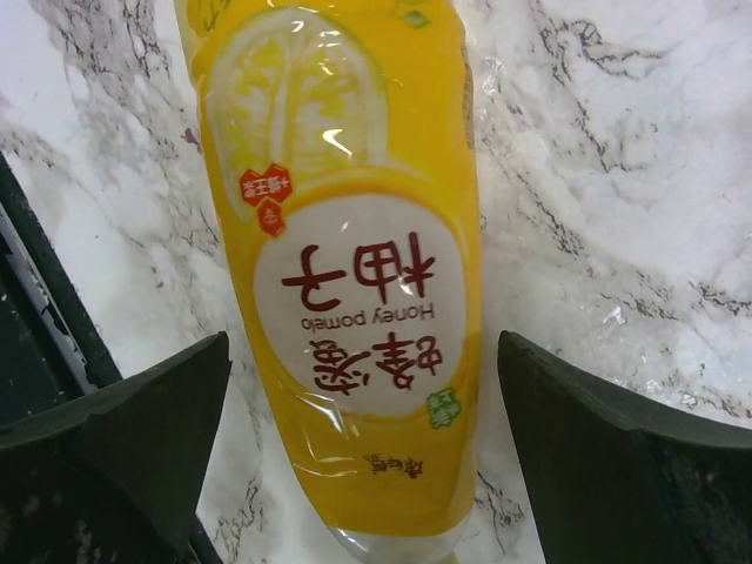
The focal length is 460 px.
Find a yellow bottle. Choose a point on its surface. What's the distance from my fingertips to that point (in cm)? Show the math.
Where the fingertips would meet: at (361, 345), depth ≈ 14.9 cm
Yellow bottle: at (335, 102), depth ≈ 9.3 cm
Forward = object depth − fingertip depth = 9.3 − 14.9 = -5.6 cm
Right of the fingertips ≈ -0.3 cm
Down from the fingertips ≈ -5.7 cm
Straight-line distance = √(forward² + right² + down²) = √((-5.6)² + (-0.3)² + (-5.7)²) = 8.0 cm
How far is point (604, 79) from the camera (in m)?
0.137
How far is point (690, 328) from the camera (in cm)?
14.1
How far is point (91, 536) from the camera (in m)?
0.079
